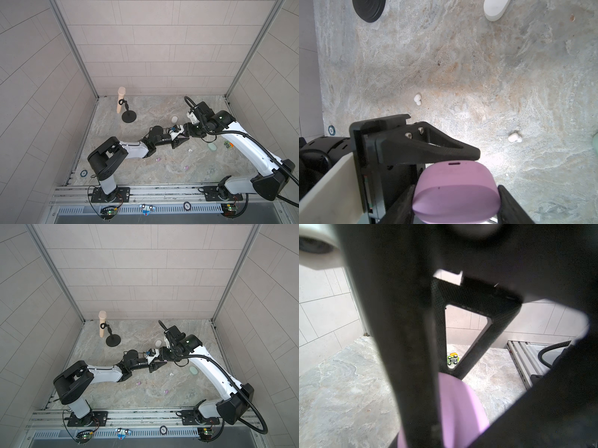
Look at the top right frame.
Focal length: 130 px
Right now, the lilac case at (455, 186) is 0.02 meters from the gripper tips.
